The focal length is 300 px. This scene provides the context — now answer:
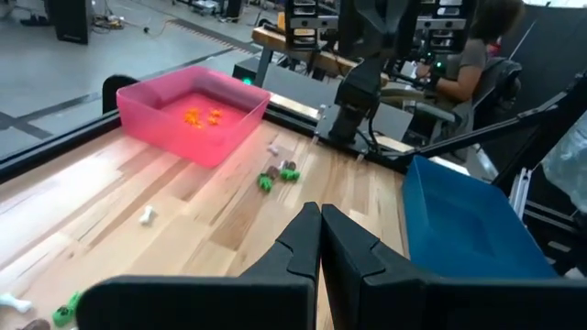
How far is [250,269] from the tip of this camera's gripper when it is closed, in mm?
52

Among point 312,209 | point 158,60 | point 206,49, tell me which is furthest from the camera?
point 206,49

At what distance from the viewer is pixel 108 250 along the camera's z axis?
0.310m

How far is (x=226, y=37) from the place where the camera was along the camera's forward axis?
15.238 feet

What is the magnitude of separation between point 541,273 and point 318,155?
1.324 feet

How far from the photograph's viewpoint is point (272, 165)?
52.1 centimetres

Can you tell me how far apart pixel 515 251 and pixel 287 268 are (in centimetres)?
55.9

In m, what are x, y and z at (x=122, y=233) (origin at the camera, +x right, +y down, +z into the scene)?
(-0.194, 0.074, 0.331)

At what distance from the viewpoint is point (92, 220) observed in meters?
0.332

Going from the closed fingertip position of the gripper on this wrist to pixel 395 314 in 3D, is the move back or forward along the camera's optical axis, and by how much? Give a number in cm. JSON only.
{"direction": "back", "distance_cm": 6.3}

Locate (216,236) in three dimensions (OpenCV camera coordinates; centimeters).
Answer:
(-9.8, 8.6, 37.0)

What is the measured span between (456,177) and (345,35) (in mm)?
449

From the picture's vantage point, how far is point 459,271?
0.412 m

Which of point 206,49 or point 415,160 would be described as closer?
point 415,160

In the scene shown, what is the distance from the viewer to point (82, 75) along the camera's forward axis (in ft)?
7.840

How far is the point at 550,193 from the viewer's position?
234.2cm

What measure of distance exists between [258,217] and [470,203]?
46.1cm

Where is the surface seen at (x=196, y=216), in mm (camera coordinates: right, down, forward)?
(-128, 64, 385)

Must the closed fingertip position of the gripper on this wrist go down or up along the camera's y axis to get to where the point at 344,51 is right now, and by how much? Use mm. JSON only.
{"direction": "up", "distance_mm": 136}

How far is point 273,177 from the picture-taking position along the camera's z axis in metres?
0.500

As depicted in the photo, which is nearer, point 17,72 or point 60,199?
point 60,199

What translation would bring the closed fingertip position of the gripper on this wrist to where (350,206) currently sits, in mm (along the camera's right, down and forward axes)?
(85, 48, 399)

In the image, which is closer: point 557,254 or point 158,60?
point 557,254

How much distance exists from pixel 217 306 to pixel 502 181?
737 mm

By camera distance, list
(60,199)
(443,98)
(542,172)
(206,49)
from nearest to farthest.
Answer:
(60,199)
(443,98)
(542,172)
(206,49)

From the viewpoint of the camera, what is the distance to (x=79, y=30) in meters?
2.864

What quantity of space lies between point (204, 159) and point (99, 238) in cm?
18.6
